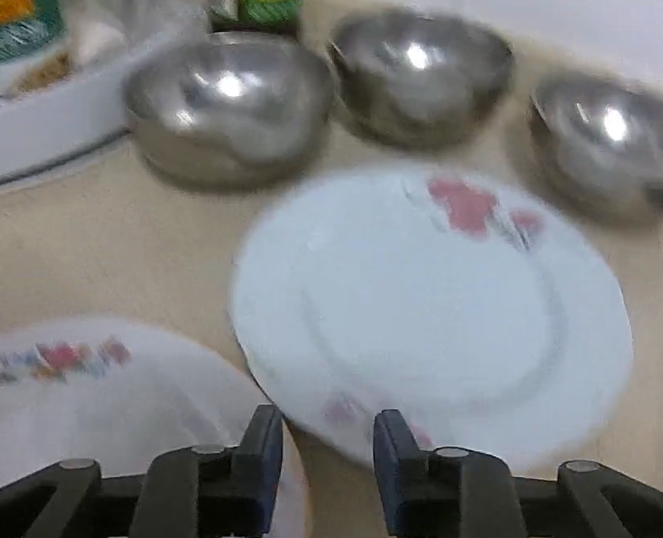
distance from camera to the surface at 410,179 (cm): 31.7
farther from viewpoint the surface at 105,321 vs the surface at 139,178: surface at 139,178
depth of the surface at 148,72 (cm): 32.7
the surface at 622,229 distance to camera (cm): 32.2
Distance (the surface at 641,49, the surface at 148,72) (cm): 32.7
